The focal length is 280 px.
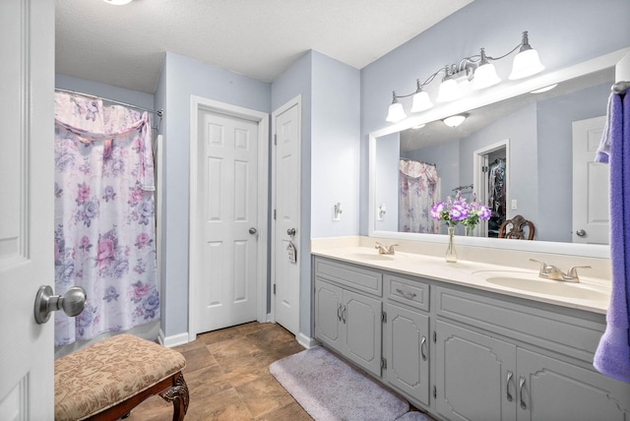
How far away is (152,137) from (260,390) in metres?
2.48

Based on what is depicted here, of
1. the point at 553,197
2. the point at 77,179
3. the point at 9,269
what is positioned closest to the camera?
the point at 9,269

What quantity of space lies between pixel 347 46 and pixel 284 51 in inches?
20.8

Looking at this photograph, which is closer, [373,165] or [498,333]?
[498,333]

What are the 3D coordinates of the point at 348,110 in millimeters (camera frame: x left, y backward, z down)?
(-311, -2559, -914)

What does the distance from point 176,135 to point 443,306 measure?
233 cm

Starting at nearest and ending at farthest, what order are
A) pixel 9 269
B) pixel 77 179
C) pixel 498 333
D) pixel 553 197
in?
pixel 9 269, pixel 498 333, pixel 553 197, pixel 77 179

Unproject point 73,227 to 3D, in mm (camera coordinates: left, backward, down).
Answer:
(1821, -2107, 130)

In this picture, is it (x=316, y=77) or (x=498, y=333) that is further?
(x=316, y=77)

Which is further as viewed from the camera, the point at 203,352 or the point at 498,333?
the point at 203,352

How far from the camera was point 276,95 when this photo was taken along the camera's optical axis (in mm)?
2807

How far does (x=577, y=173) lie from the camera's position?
4.49ft

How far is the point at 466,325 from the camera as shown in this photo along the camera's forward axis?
1.28 m

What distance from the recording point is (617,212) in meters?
0.87

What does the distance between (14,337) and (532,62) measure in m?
2.16

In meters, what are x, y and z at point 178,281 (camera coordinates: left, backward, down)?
(1.15, -2.36, 0.60)

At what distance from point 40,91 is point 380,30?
7.06ft

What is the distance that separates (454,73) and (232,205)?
2131 millimetres

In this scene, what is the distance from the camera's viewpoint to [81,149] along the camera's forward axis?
2166 millimetres

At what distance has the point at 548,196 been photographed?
147 cm

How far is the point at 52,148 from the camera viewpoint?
23.3 inches

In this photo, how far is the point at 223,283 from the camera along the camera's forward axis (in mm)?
2693

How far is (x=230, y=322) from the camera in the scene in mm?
2719
